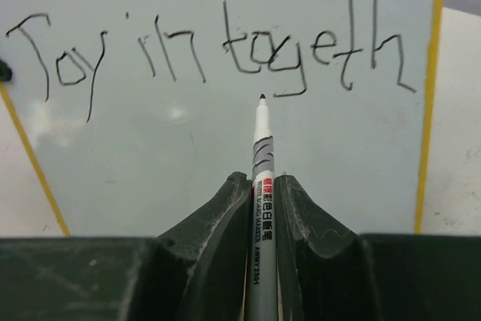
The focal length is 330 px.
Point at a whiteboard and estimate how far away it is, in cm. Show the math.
Pixel: (146, 48)
Endpoints: (3, 97), (433, 92)
Apparent span = √((433 - 3)² + (97 - 92)²) = 430 px
Physical span ≈ 34.9 cm
Depth = focal length × physical span / apparent span = 330 × 34.9 / 430 = 26.8 cm
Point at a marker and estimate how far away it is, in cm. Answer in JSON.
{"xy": [261, 307], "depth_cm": 9.3}
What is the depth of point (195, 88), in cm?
26.2
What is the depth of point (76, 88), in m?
0.274
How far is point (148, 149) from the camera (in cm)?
29.0
